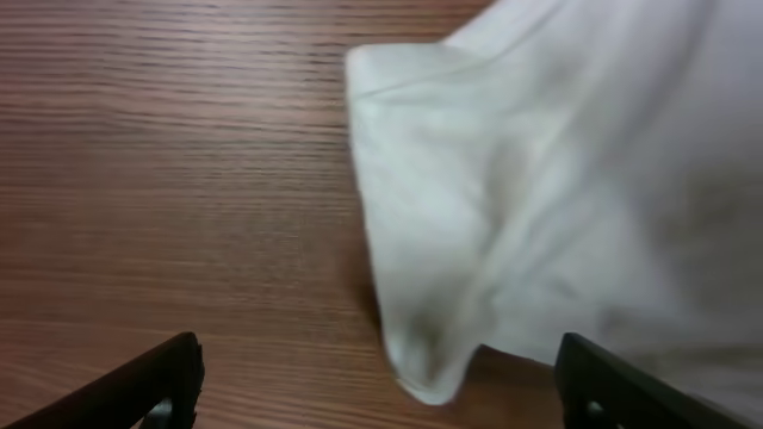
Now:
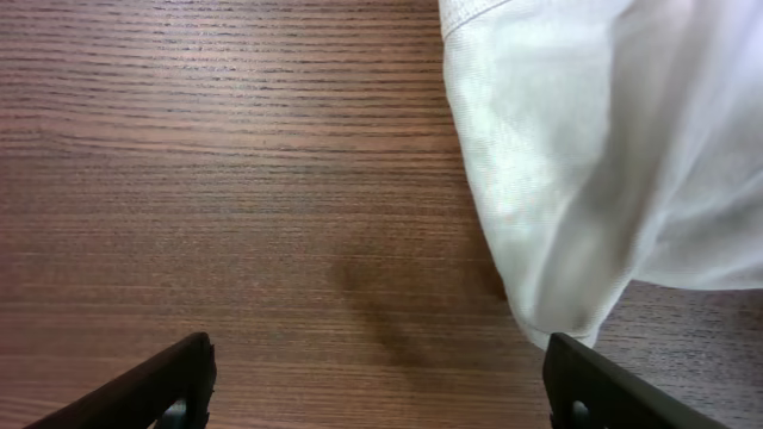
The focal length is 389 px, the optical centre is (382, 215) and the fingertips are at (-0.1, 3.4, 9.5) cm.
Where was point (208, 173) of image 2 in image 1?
[254, 149]
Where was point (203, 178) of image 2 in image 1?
[250, 154]
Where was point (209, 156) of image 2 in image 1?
[256, 132]
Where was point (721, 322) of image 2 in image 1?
out of view
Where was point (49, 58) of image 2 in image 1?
[105, 34]
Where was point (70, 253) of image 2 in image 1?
[126, 227]
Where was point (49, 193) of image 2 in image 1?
[104, 168]
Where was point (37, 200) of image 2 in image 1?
[93, 175]
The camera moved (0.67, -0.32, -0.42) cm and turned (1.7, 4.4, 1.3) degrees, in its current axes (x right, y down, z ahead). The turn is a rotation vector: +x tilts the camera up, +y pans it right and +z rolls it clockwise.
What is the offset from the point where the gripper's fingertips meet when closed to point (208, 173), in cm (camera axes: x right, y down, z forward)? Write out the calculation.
Match in image 1: (254, 149)
Lens distortion: small, but there's too little parallax to triangulate reliably
Estimated depth: about 14.5 cm
Right of the camera = (x - centre x) * depth / focal length = (208 - 382) * 14.5 / 389 = -6.5 cm
Down from the camera = (y - centre y) * depth / focal length = (173 - 215) * 14.5 / 389 = -1.6 cm
From the fingertips = (right, down, depth) - fingertips = (-6.5, -1.6, 14.5) - (-0.1, 3.4, 9.5) = (-6.4, -5.0, 5.0) cm
Between the fingers? no
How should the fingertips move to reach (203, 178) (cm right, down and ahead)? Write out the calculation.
Match in image 1: (250, 154)
Lens distortion: small, but there's too little parallax to triangulate reliably
Estimated depth: about 14.6 cm
Right of the camera = (x - centre x) * depth / focal length = (203 - 382) * 14.6 / 389 = -6.7 cm
Down from the camera = (y - centre y) * depth / focal length = (178 - 215) * 14.6 / 389 = -1.4 cm
From the fingertips = (right, down, depth) - fingertips = (-6.7, -1.4, 14.6) - (-0.1, 3.4, 9.5) = (-6.6, -4.8, 5.1) cm
Between the fingers? no
